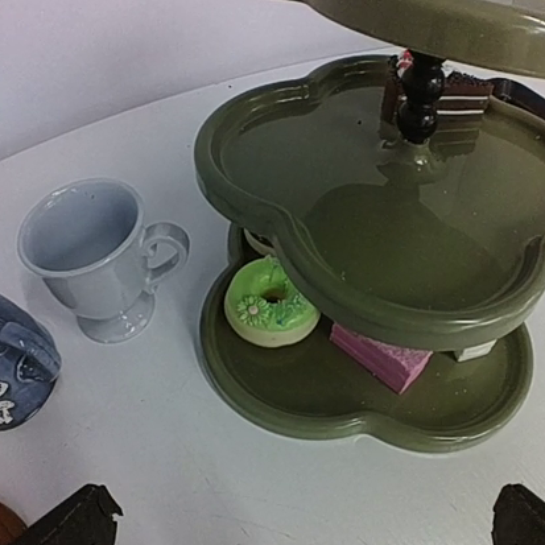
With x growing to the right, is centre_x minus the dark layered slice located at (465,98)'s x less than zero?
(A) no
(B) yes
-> (B) yes
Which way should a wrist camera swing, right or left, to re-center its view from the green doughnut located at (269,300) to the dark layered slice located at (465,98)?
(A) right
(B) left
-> (A) right
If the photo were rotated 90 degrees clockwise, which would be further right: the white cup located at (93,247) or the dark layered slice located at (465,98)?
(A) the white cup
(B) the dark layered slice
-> (B) the dark layered slice
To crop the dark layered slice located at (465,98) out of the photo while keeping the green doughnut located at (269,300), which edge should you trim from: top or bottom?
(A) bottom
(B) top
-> (B) top
